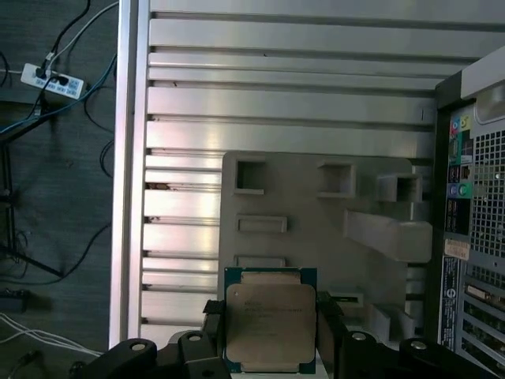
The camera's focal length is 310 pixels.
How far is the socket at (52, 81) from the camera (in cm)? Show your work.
Real size ≈ 23.1 cm
Endpoints: (22, 72), (82, 90)
Size in pixels = √((82 - 22)² + (90 - 72)²) = 63 px
Depth = focal length × real size / size in pixels = 310 × 23.1 / 63 = 113.7 cm
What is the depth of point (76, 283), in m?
1.186
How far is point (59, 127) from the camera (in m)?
1.169
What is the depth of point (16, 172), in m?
1.173
